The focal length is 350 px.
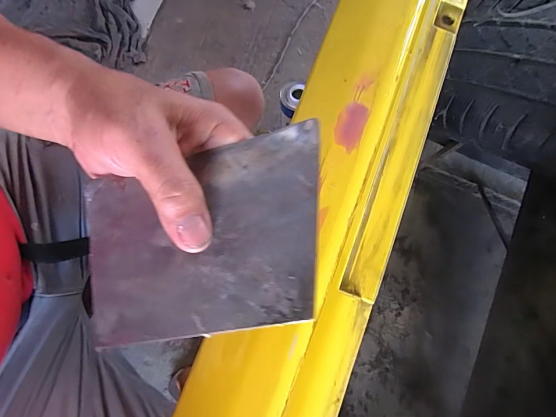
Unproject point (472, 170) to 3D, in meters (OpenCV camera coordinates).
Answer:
(0.553, -0.108, 1.008)

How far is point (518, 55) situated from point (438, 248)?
0.611 metres

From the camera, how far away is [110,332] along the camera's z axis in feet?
0.589

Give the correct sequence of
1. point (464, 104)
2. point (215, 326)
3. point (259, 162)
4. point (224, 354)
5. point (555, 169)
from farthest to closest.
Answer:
point (464, 104) > point (555, 169) > point (224, 354) > point (259, 162) > point (215, 326)

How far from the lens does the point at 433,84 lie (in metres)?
0.289

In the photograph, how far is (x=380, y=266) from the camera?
0.254 meters

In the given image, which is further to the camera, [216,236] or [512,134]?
[512,134]

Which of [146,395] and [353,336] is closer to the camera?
[353,336]

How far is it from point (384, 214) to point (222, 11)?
109.8 cm

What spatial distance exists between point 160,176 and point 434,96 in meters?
0.231

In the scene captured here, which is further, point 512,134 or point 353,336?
point 512,134

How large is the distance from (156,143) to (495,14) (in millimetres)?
493

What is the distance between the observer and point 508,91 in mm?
427

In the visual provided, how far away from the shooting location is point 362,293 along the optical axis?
25.0cm

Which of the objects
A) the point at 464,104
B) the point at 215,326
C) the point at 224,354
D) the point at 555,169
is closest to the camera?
the point at 215,326

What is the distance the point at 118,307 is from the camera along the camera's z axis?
183 millimetres

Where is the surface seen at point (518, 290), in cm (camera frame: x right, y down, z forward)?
(30.6, 10.5, 45.0)

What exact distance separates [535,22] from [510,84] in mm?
73

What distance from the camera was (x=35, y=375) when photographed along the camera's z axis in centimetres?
37.7

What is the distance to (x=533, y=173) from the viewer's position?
1.414 ft

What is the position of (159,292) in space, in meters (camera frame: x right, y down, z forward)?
(-0.060, 0.042, 0.178)

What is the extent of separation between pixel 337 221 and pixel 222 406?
0.479ft

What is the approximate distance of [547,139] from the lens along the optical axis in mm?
404
